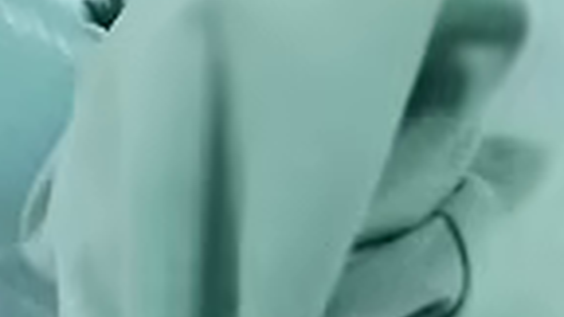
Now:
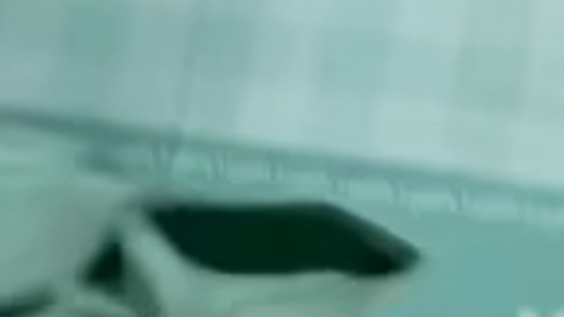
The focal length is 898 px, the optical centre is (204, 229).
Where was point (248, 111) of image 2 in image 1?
out of view
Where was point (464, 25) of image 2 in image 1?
out of view
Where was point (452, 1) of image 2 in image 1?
out of view
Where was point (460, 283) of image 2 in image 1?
out of view
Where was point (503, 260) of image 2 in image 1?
out of view
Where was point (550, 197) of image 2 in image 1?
out of view
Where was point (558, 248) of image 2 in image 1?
out of view
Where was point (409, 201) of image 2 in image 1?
out of view
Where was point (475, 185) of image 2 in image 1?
out of view
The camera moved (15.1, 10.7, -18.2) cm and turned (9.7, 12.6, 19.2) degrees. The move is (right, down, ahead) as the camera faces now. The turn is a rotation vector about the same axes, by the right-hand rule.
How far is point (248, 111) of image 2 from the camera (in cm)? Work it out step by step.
Match in image 1: out of view, so can't triangulate
Depth ~ 54.9 cm
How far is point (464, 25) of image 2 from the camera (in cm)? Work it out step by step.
Match in image 1: out of view, so can't triangulate
Depth ~ 54.4 cm
